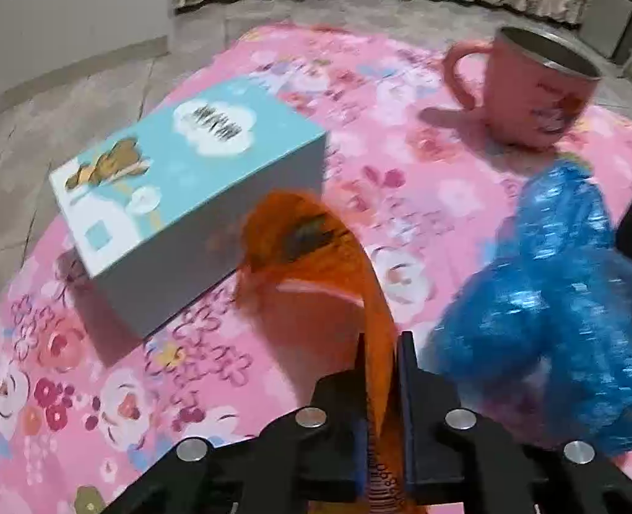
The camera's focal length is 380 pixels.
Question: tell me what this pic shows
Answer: A gripper holds an orange wrapper over a pink floral surface with a box, a mug and a blue plastic bag on it.

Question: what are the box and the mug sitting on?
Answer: a pink floral tablecloth

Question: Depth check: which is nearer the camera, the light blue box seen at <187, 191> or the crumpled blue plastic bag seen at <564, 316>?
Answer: crumpled blue plastic bag

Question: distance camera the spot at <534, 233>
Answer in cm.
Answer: 14.7

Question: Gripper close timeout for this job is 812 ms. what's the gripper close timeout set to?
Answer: The gripper close timeout is 812 ms.

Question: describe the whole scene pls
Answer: A table with a pink floral cover holds a light blue box with a cartoon bear on the left, a pink mug at the back right and a crumpled blue plastic bag on the right. Black gripper jaws at the bottom are pinching an orange wrapper. Tiled floor is visible behind the table.

